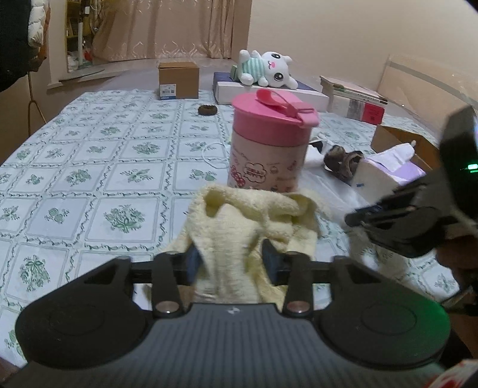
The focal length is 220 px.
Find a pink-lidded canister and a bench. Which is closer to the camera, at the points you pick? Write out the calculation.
Pink-lidded canister: at (270, 140), depth ≈ 19.5 cm
Bench: at (89, 166), depth ≈ 31.1 cm
Compare the depths: 19.5 < 31.1
Closer: pink-lidded canister
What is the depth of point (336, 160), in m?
0.310
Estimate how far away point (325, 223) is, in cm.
26.7
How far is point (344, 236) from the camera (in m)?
0.250
